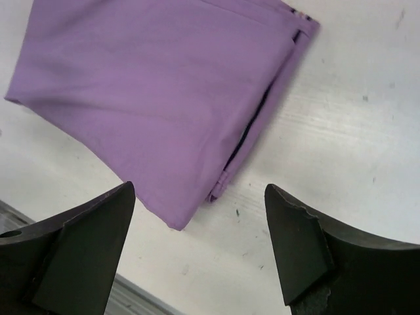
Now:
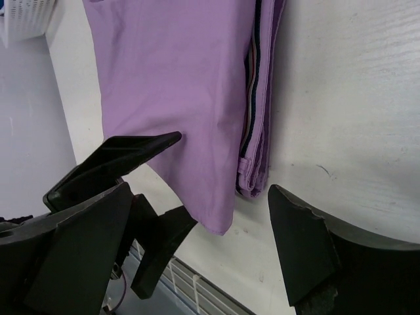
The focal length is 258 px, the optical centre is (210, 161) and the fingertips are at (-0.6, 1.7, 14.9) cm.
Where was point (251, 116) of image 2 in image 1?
[240, 141]
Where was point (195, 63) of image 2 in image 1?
[207, 79]
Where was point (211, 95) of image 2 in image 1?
[217, 115]
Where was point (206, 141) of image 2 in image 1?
[193, 147]
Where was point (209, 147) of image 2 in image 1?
[195, 154]
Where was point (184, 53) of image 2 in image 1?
[197, 64]
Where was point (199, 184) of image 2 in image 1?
[171, 181]
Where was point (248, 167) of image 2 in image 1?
[226, 179]
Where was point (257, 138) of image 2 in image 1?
[241, 159]
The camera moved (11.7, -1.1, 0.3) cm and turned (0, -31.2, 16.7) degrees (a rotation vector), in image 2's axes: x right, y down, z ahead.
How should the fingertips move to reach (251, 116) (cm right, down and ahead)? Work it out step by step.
In image 1: (240, 141)
Lens distortion: small
Corrected for the turn = (240, 141) rotated by (0, 31.2, -16.7) degrees = (398, 102)
Disparity in x = 398 - 251 = 147 px
Pixels from centre = 398 - 210 = 188 px
Depth = (focal length * move right - pixels from centre * move ahead) / disparity = (258 * 11.7 - 188 * 0.3) / 147 = (3018.6 - 56.4) / 147 = 2962.2 / 147 = 20.2 cm
Right of the camera = (x - centre x) * depth / focal length = (251 - 210) * 20.2 / 258 = 3.2 cm
Down from the camera = (y - centre y) * depth / focal length = (116 - 161) * 20.2 / 258 = -3.5 cm
Offset = (right, down, depth) - fingertips = (3.2, -3.5, 20.2) - (-0.6, 1.7, 14.9) = (3.8, -5.2, 5.3) cm
Between the fingers? no
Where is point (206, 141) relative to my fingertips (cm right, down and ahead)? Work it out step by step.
In image 1: (193, 147)
Lens distortion: small
Corrected for the turn = (193, 147) rotated by (0, 31.2, -16.7) degrees = (338, 129)
Disparity in x = 338 - 206 = 132 px
Pixels from centre = 338 - 210 = 128 px
Depth = (focal length * move right - pixels from centre * move ahead) / disparity = (258 * 11.7 - 128 * 0.3) / 132 = (3018.6 - 38.4) / 132 = 2980.2 / 132 = 22.6 cm
Right of the camera = (x - centre x) * depth / focal length = (206 - 210) * 22.6 / 258 = -0.4 cm
Down from the camera = (y - centre y) * depth / focal length = (141 - 161) * 22.6 / 258 = -1.8 cm
Offset = (right, down, depth) - fingertips = (-0.4, -1.8, 22.6) - (-0.6, 1.7, 14.9) = (0.2, -3.5, 7.7) cm
Between the fingers? no
